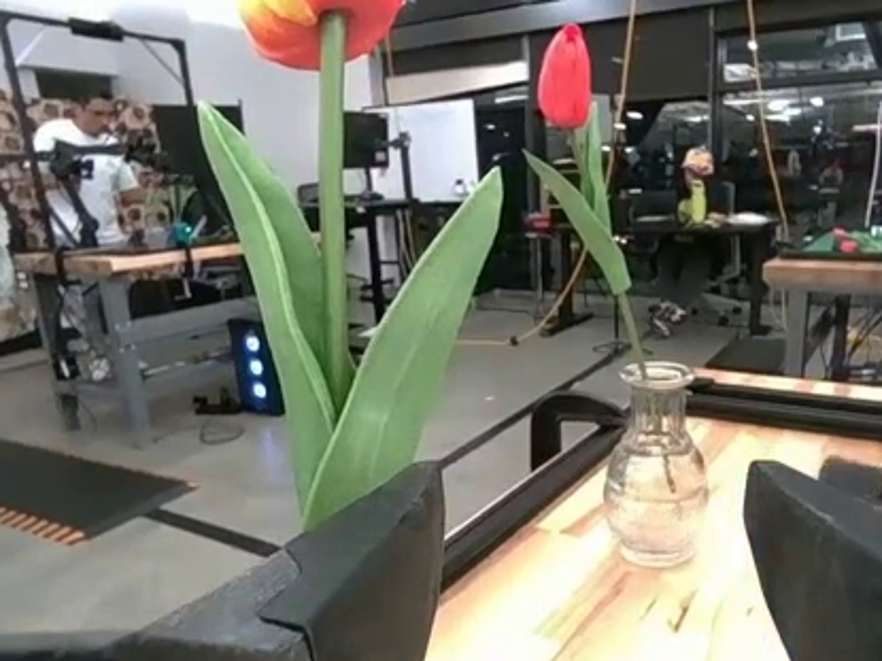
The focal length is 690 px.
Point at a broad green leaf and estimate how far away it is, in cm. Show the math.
Location: (400, 379)
Edge pixels: (374, 338), (448, 367)
Span in the image = sqrt((448 - 374)^2 + (367 - 338)^2) = 79 px
Actual span: about 1.4 cm
Depth = focal length * actual span / span in the image = 690 * 1.4 / 79 = 12.2 cm
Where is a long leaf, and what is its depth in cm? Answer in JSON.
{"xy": [602, 249], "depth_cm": 40.3}
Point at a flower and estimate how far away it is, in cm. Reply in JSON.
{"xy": [285, 26], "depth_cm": 12.5}
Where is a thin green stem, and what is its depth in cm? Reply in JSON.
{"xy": [328, 75], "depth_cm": 12.7}
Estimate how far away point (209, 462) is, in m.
2.904
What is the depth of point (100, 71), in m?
3.768
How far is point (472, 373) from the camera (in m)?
4.056
